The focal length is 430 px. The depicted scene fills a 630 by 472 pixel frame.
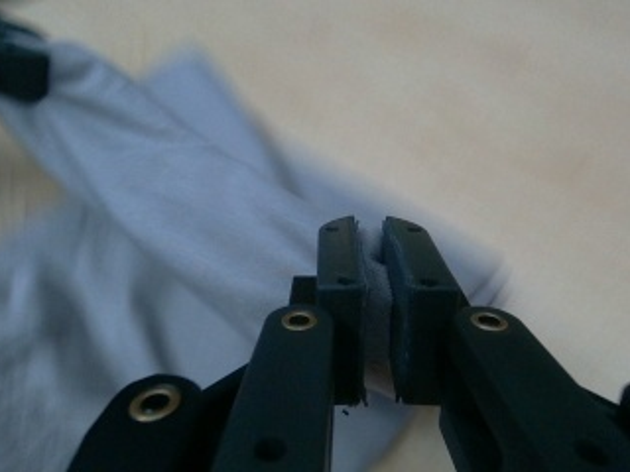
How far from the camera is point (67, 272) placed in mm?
215

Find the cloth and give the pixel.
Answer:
(156, 197)

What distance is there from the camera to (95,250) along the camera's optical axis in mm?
218

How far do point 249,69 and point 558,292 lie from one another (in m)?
0.238

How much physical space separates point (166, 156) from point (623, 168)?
0.223 metres

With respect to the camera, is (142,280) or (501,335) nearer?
(501,335)

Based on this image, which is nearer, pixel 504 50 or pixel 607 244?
pixel 607 244

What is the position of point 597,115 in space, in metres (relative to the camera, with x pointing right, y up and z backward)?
(0.158, 0.068, -0.233)

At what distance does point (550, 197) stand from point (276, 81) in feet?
0.603

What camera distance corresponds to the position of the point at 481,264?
7.46 inches

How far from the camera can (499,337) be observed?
0.219ft

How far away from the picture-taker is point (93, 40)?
348 millimetres

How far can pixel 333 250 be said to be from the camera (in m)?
0.090

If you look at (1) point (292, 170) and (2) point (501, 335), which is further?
(1) point (292, 170)

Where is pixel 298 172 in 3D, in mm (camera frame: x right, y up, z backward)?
(-9, 36, -238)

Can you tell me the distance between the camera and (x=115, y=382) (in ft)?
0.601

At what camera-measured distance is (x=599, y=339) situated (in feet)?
0.540

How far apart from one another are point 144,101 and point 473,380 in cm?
19.0
